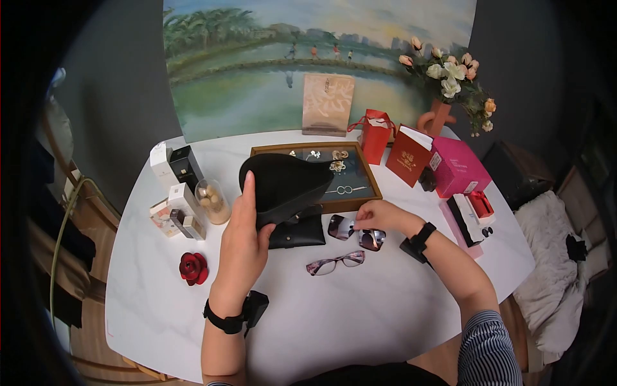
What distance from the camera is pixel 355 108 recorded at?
0.714 m

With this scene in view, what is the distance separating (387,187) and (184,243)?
596 millimetres

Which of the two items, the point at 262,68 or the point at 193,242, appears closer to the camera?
the point at 193,242

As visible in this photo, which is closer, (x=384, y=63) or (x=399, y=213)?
(x=399, y=213)

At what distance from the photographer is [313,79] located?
55.2 cm

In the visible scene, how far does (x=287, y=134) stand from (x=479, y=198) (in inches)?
27.24

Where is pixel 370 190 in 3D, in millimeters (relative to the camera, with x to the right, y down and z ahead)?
(125, -39, 536)

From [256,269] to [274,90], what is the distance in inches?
23.52

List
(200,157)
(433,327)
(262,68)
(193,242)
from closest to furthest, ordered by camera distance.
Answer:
(433,327) → (193,242) → (262,68) → (200,157)

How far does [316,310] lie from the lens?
358mm

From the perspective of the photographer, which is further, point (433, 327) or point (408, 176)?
point (408, 176)

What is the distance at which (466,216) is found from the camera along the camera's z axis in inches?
18.62

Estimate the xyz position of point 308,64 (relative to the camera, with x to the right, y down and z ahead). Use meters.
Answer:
(-0.056, -0.466, 0.542)

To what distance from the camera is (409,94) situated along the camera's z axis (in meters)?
0.646

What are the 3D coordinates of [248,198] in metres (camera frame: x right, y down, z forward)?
(-0.091, -0.007, 0.223)

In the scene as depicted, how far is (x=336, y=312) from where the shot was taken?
357 mm

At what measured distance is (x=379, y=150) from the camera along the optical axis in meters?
0.595

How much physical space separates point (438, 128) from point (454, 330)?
2.270 ft

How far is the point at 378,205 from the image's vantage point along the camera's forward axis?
41.5cm

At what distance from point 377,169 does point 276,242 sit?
39.6 centimetres

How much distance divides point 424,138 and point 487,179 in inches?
11.82

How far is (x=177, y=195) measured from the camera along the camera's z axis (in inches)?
13.68

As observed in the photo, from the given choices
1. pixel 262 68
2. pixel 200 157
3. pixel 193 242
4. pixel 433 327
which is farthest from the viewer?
pixel 200 157
